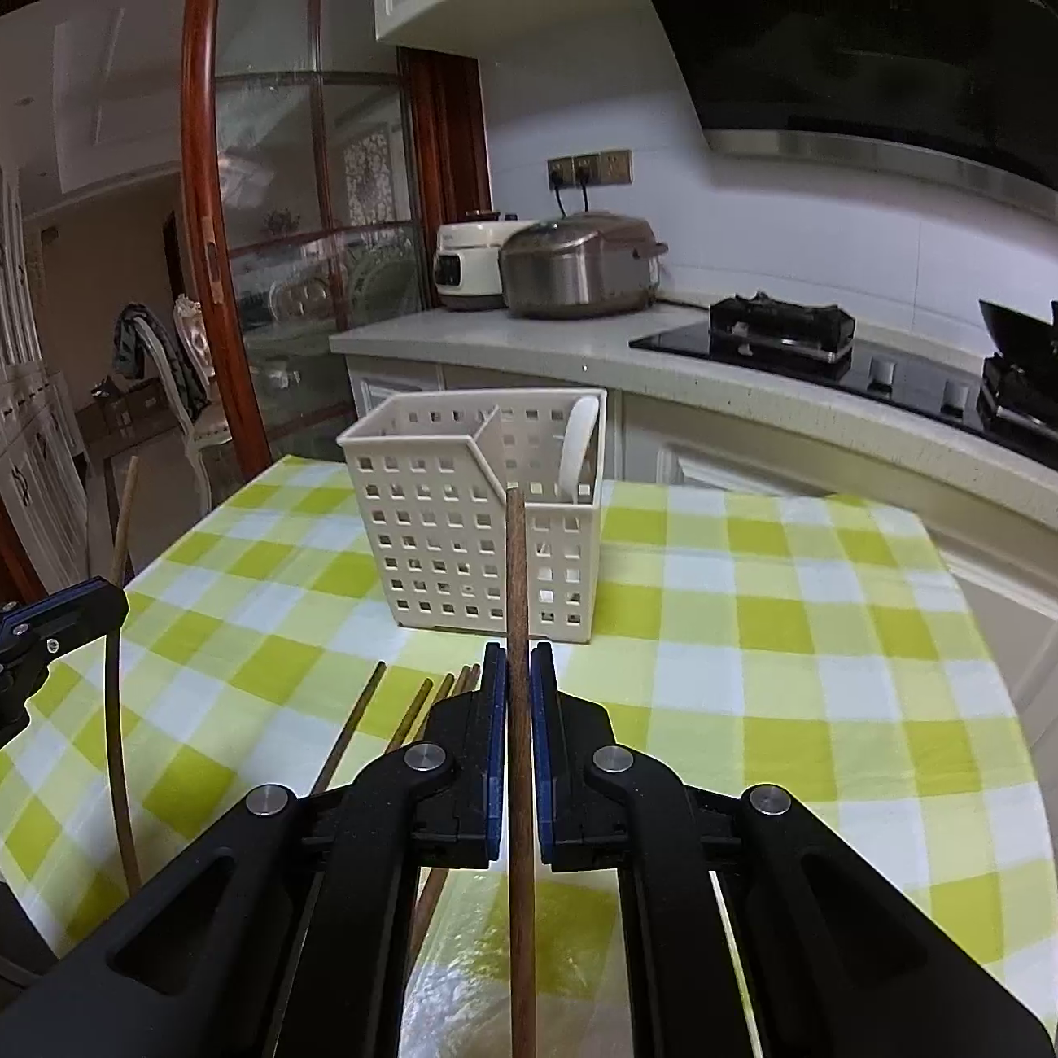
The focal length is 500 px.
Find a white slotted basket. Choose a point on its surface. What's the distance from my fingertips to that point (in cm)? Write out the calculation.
Where the fingertips would meet: pixel (520, 676), depth ≈ 12.9 cm
White slotted basket: pixel (433, 461), depth ≈ 26.7 cm
Forward = object depth - fingertip depth = 26.7 - 12.9 = 13.8 cm
Right of the fingertips ≈ -4.6 cm
Down from the fingertips ≈ -7.8 cm
Distance = √(forward² + right² + down²) = √(13.8² + (-4.6)² + (-7.8)²) = 16.5 cm
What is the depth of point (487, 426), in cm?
31.0
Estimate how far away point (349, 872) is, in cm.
5.3
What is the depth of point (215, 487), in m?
2.112
